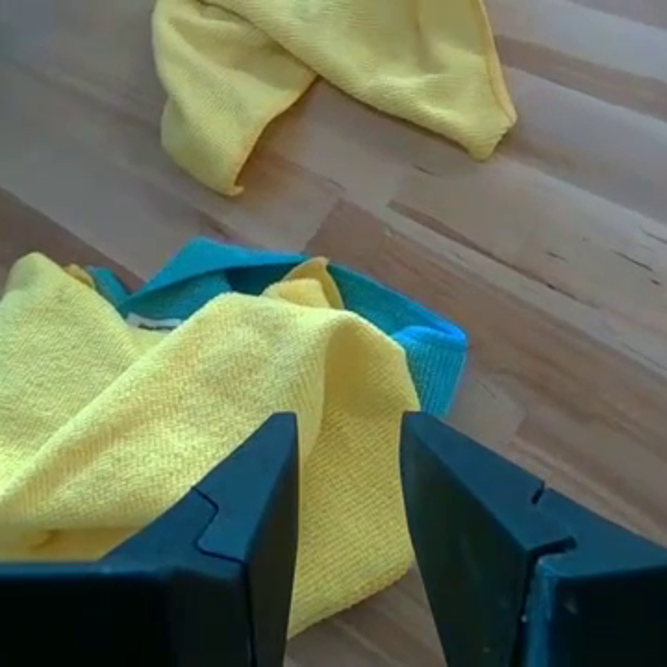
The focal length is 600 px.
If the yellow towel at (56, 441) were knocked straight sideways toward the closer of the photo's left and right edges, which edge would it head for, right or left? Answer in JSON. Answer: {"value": "left"}
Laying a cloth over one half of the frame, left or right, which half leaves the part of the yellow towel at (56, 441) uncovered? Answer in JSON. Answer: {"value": "right"}
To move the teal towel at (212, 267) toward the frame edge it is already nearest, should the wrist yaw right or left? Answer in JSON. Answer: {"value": "right"}
